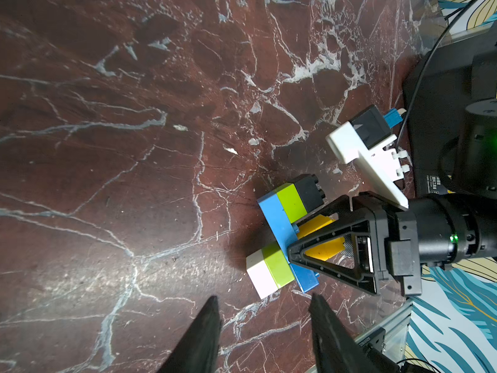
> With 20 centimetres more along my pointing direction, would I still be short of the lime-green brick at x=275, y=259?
no
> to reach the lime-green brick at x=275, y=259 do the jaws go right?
yes
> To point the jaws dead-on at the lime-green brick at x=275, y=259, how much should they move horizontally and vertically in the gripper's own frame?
right by 1.1 centimetres and down by 7.2 centimetres
